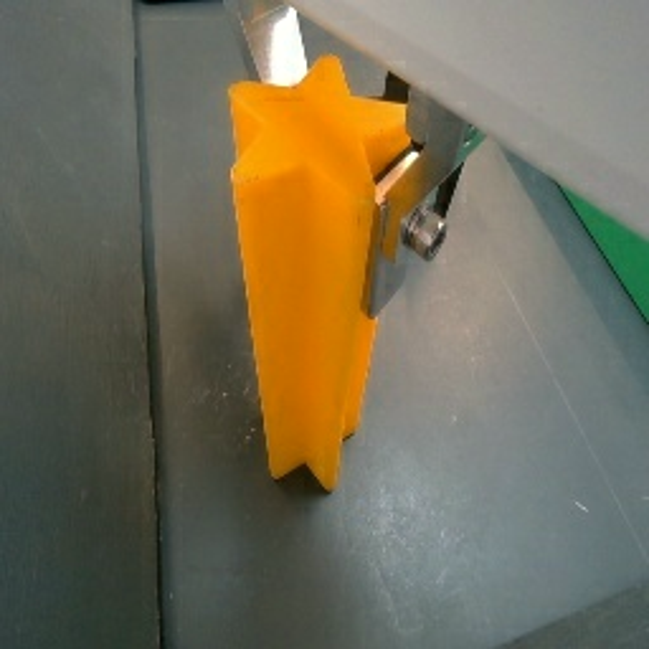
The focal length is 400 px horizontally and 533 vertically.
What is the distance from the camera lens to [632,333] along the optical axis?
0.278 meters

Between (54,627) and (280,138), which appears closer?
(280,138)

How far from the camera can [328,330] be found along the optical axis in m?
0.145

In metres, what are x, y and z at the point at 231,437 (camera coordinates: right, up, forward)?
(-0.049, -0.048, 0.226)

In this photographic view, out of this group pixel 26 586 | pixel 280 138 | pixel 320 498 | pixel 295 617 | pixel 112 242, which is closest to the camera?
pixel 280 138

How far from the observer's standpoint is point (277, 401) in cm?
17.5

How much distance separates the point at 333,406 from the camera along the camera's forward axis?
6.76 inches

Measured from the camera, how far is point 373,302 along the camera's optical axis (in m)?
0.140

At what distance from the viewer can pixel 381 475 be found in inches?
8.76

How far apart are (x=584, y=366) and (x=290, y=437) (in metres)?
0.205

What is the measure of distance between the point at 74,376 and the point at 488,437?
0.228 m

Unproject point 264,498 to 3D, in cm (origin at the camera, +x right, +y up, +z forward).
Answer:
(-2.8, -7.0, 21.3)

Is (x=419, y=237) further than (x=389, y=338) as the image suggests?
No

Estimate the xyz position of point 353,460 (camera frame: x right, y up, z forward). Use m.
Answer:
(0.021, -0.058, 0.225)

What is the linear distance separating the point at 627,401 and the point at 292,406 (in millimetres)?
224

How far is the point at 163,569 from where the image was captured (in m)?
0.195

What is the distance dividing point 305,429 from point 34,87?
0.240 m

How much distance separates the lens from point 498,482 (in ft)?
0.738

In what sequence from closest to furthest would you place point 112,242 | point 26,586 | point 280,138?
point 280,138
point 26,586
point 112,242

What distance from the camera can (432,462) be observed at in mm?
228

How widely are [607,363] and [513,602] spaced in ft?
0.477

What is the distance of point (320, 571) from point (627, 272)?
0.276m

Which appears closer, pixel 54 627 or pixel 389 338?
pixel 54 627
